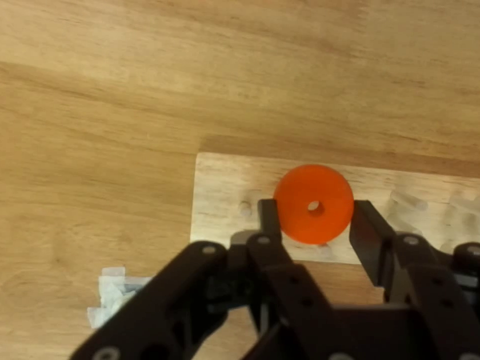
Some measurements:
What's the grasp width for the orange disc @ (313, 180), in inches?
around 1.4in
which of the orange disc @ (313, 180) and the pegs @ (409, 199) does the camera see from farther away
the pegs
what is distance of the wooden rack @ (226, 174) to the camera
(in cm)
around 18.7cm
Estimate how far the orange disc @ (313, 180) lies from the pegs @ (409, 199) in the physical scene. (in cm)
around 6.2cm
